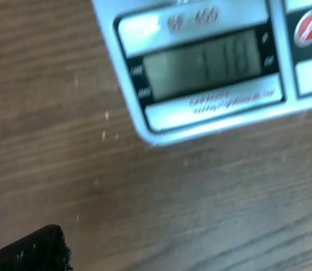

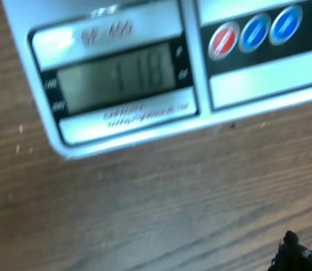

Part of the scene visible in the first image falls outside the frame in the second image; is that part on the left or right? left
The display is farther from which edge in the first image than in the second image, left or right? left
